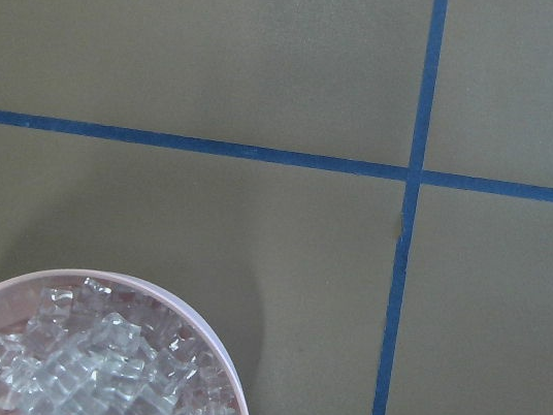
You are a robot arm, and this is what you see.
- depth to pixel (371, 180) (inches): 13.9
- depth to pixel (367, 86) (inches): 13.7
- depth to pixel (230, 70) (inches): 13.8
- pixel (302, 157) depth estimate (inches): 13.9
